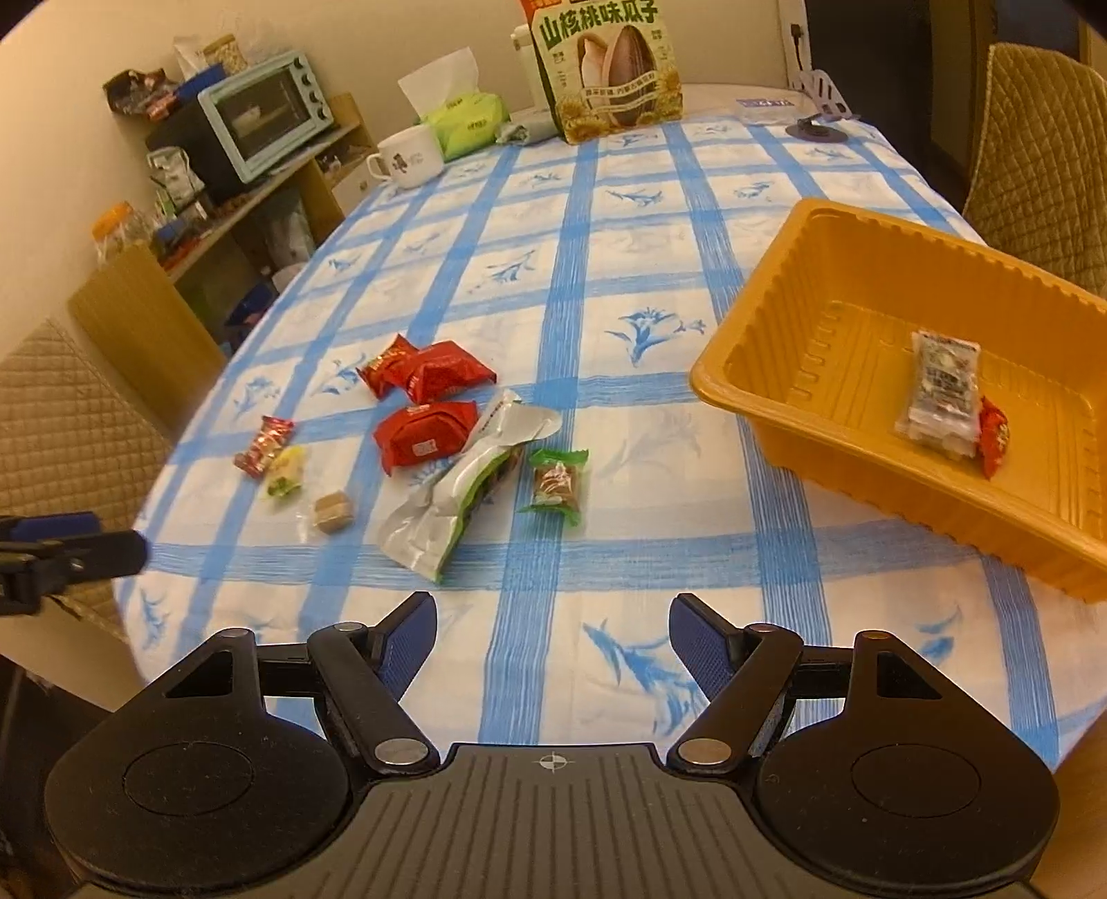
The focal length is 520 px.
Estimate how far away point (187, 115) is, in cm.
77.3
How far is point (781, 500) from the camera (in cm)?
23.6
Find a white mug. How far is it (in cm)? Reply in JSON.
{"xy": [409, 157], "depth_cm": 62.6}
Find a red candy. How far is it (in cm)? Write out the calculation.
Pixel: (413, 435)
Endpoints: (420, 405), (436, 458)
Span in pixels = sqrt((436 - 420)^2 + (458 - 405)^2) = 55 px
Actual span ≈ 3.3 cm
Distance = focal length * actual span / span in pixels = 520 * 3.3 / 55 = 31.2 cm
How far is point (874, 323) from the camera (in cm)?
28.7
